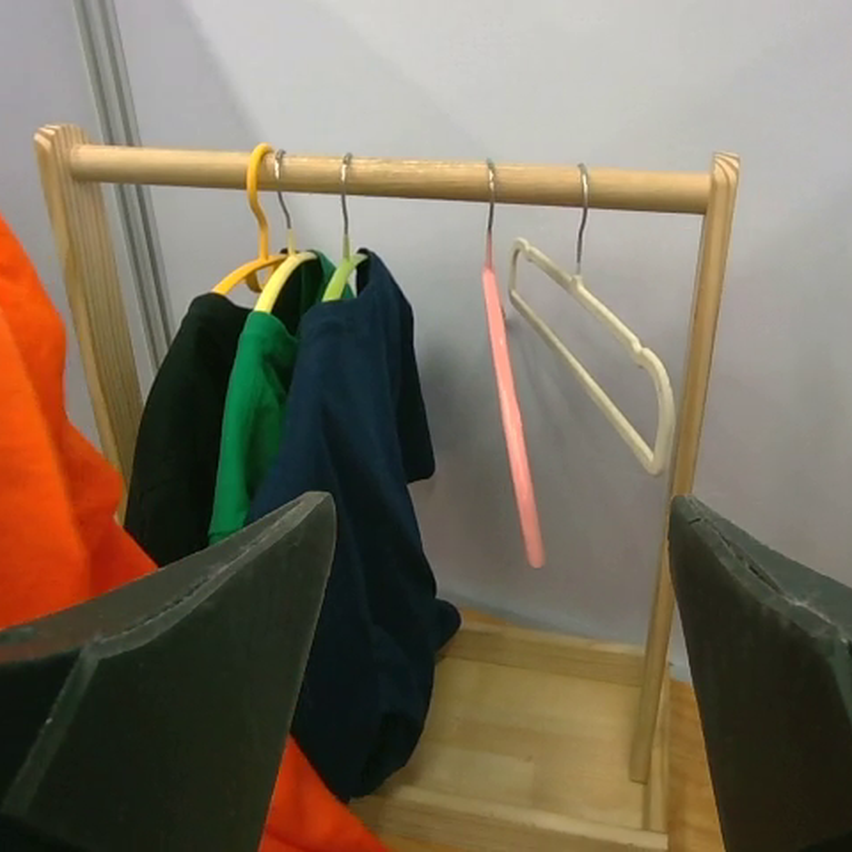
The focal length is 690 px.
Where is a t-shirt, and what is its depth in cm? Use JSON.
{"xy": [354, 435], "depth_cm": 44.1}
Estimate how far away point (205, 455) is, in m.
0.413
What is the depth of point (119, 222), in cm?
90.8
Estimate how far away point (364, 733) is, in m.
0.454
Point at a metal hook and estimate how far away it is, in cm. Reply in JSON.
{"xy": [276, 178], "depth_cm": 51.4}
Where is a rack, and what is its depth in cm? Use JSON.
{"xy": [544, 746], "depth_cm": 71.7}
